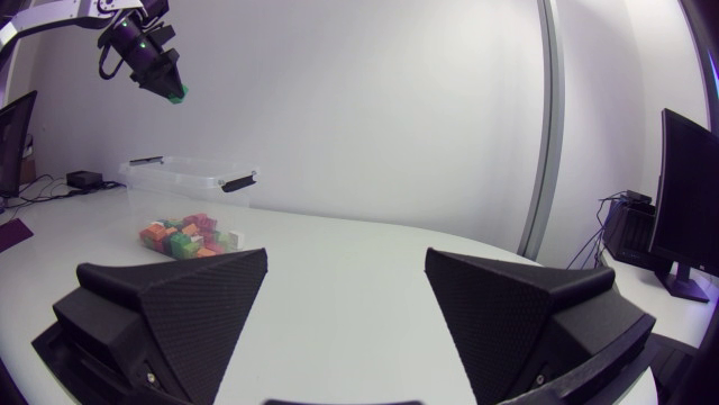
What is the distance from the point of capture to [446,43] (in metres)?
0.704

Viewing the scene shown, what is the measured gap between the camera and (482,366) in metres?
0.063

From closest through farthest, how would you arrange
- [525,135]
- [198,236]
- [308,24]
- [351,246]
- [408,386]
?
[408,386]
[198,236]
[351,246]
[308,24]
[525,135]

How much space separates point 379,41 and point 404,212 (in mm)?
563

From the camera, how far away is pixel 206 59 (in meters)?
0.711

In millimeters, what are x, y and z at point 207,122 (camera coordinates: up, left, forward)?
(232, 488, 761)

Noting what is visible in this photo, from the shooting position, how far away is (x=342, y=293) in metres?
0.408

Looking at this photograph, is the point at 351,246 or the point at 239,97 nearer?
the point at 351,246

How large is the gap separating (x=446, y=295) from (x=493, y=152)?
84.7 cm

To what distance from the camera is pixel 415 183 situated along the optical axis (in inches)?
31.79

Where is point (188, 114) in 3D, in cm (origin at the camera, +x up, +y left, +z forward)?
(26.9, 57.4, 75.3)

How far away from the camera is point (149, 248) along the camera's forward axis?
1.360 feet

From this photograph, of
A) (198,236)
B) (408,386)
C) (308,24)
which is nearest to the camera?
(408,386)

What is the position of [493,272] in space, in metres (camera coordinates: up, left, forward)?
(-0.025, -0.044, 0.065)

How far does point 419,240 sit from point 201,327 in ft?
2.212

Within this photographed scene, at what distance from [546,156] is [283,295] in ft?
2.395

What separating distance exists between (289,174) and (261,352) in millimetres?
609

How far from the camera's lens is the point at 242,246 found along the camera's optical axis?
0.514 metres

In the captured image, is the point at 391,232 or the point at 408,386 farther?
the point at 391,232

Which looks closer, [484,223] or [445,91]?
[445,91]

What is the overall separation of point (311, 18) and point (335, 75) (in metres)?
0.223

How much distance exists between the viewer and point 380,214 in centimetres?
82.9

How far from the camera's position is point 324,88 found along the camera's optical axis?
0.743 metres
